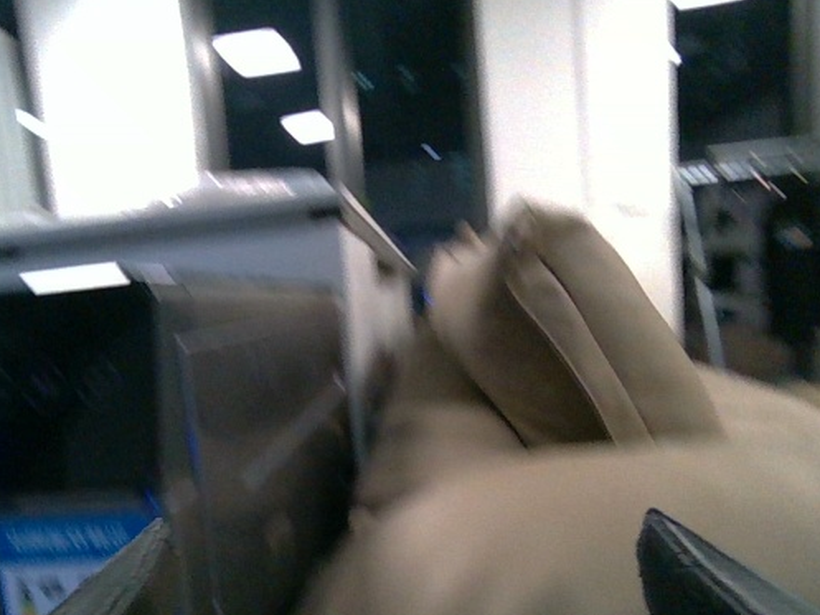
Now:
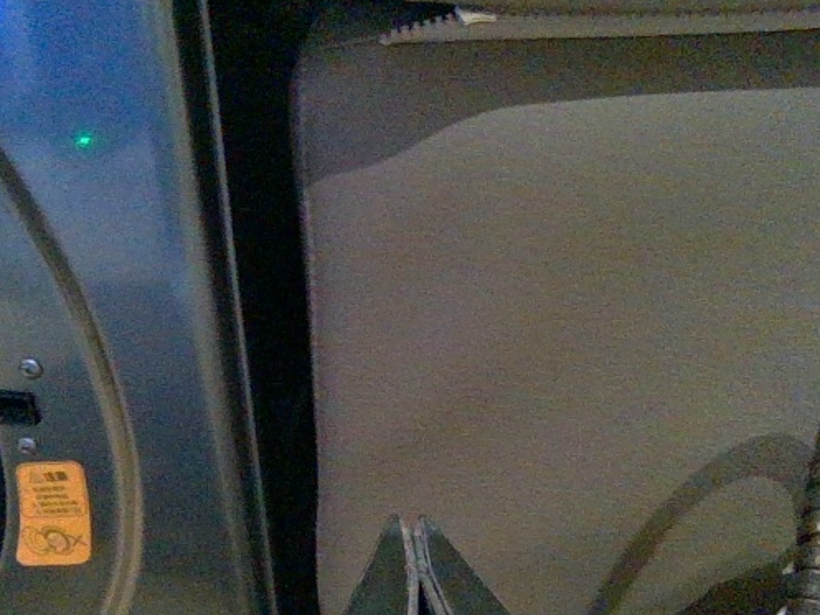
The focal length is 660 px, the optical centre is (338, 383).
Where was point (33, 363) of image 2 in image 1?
out of view
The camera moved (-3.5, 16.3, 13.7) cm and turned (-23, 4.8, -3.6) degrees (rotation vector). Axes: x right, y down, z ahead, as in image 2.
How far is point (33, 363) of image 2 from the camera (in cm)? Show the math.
Match in image 1: out of view, so can't triangulate
Estimated depth: about 26.3 cm
